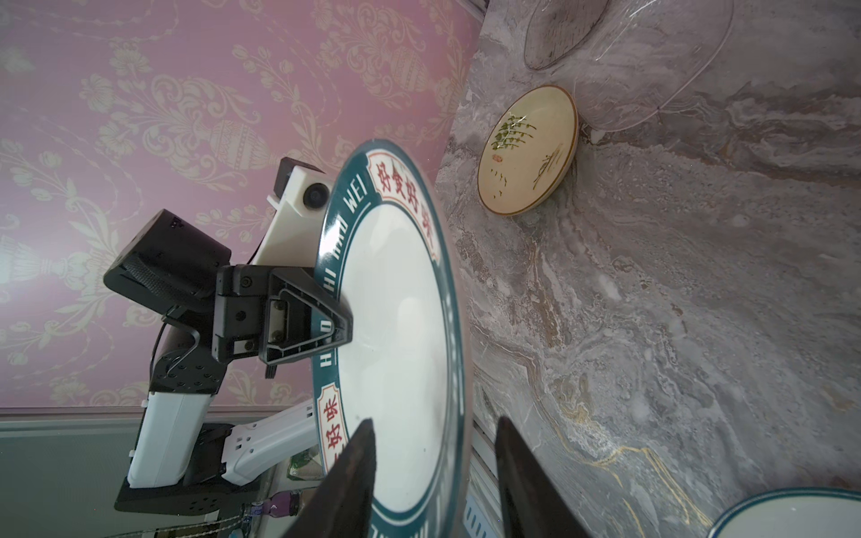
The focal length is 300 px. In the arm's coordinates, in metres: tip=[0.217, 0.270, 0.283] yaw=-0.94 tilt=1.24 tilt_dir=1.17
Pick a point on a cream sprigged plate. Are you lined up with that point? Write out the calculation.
Cream sprigged plate: at (527, 155)
Spot straight below the gripper: (725, 427)
Error right in the image ≈ -0.109 m
Error up in the image ≈ 0.347 m
Image right, in the arm's axes = (cos(yaw), sin(yaw)) = (cos(-0.94), sin(-0.94)) = (0.590, -0.808)
Image up, in the arm's axes = (-sin(yaw), cos(yaw)) = (0.808, 0.590)
Move = error right × image right + error up × image up = -0.109 × (0.590, -0.808) + 0.347 × (0.808, 0.590) = (0.216, 0.293) m
Goal = tip + move = (0.217, 0.270) + (0.216, 0.293) = (0.433, 0.563) m
Length of the move = √(0.216² + 0.293²) = 0.364 m
Lined up (within 0.02 m)? 0.364 ≥ 0.02, so no
